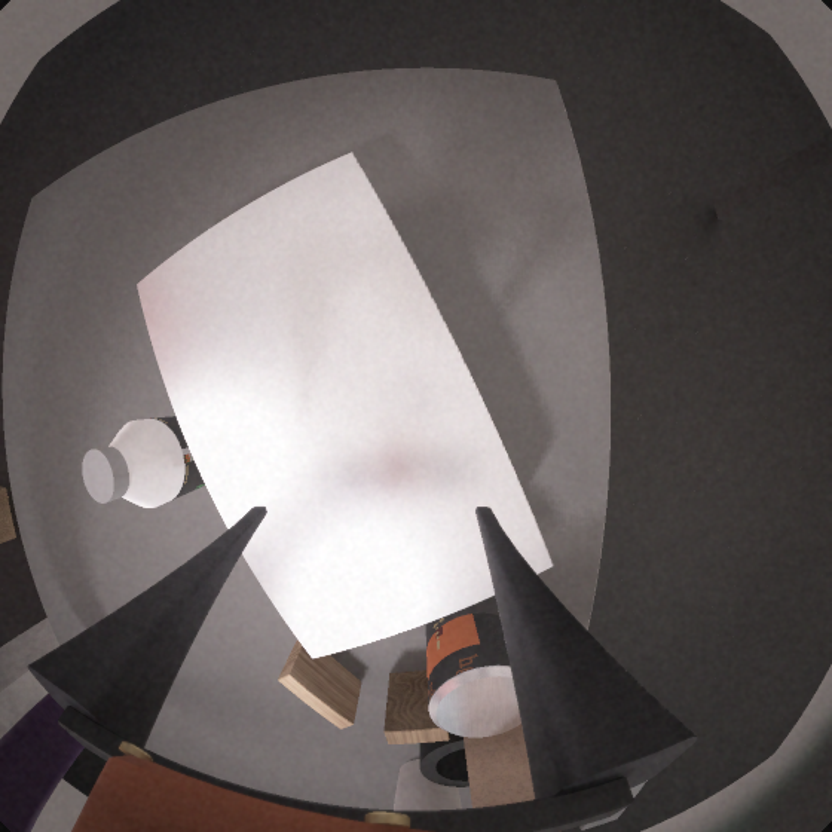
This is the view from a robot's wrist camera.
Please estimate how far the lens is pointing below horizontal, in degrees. 87 degrees
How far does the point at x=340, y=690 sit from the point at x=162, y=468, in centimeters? 23.7 cm
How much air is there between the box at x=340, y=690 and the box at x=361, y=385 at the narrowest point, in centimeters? 6.4 cm
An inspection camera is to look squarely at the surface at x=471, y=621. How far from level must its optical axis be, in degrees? 0 degrees
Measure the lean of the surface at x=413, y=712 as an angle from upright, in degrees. 0 degrees
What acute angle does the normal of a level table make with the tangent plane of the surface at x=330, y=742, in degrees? 90 degrees
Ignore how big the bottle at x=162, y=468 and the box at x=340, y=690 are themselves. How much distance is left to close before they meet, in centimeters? 15.9 cm
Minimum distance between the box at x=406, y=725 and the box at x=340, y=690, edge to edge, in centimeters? 2.9 cm
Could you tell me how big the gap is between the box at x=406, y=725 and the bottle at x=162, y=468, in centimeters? 23.2 cm
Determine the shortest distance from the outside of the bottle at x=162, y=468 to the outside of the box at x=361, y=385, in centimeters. 1.8 cm
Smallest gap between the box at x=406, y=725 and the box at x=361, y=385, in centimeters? 10.4 cm
